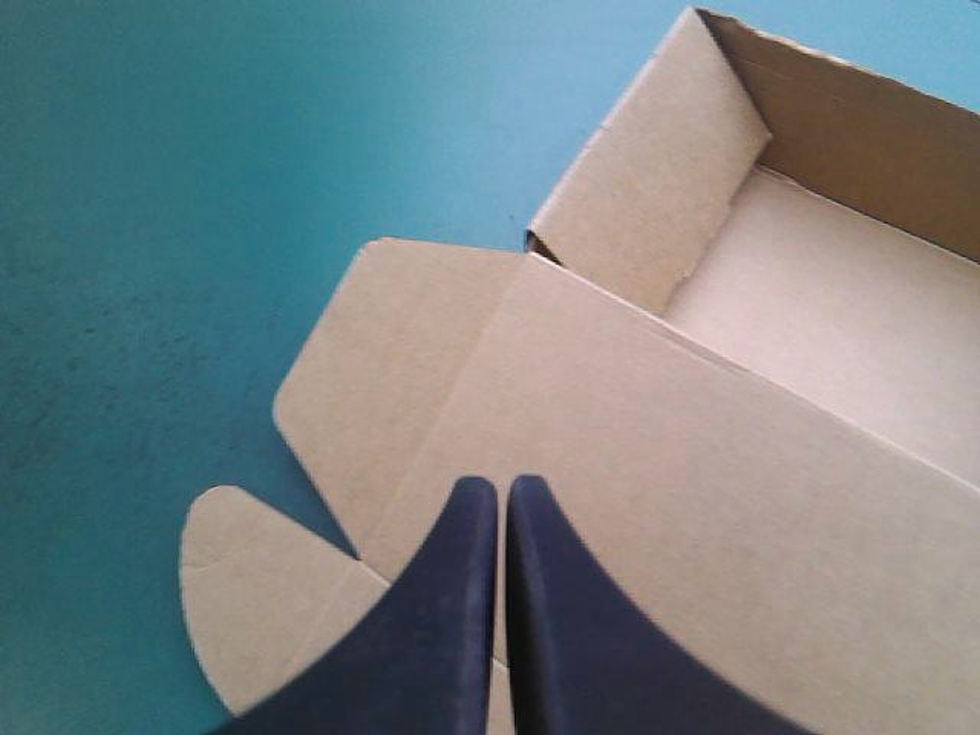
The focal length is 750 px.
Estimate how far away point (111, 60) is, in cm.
59.1
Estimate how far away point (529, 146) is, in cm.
52.8
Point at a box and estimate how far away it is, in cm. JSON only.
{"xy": [801, 460], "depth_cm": 33.5}
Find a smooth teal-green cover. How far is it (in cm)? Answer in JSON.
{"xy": [205, 153], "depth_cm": 54.6}
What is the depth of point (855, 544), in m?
0.326
